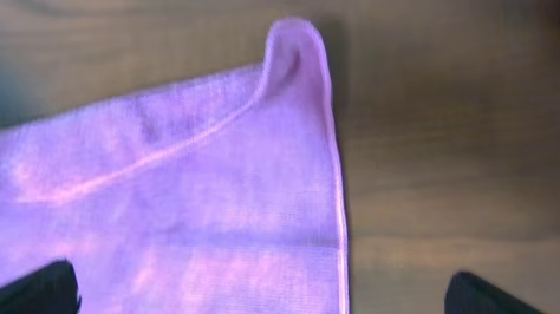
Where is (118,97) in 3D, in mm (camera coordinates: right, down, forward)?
(-125, -46, 290)

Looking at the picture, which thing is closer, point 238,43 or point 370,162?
point 370,162

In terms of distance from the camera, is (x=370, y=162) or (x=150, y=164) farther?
(x=150, y=164)

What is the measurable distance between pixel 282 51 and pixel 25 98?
0.22 m

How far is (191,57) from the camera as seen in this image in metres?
0.29

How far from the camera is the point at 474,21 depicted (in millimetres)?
252

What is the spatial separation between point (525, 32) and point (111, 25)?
30.0 centimetres

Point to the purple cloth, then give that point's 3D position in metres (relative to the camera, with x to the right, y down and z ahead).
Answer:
[181, 216], at (-0.067, 0.041, 0.258)

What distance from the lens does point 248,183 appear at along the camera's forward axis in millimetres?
252

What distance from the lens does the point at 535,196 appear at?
8.74 inches

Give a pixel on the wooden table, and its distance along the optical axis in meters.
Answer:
(476, 122), 0.237 meters

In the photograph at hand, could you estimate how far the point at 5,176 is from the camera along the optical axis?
0.28 meters

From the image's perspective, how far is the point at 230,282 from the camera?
0.24 meters

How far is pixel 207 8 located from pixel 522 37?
217 mm

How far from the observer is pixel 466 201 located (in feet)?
0.75

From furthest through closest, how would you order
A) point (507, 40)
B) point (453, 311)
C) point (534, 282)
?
point (507, 40) → point (534, 282) → point (453, 311)

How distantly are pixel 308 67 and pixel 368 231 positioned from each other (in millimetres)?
110

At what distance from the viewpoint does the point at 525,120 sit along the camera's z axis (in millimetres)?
232

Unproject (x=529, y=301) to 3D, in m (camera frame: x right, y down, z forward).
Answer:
(0.133, 0.078, 0.211)
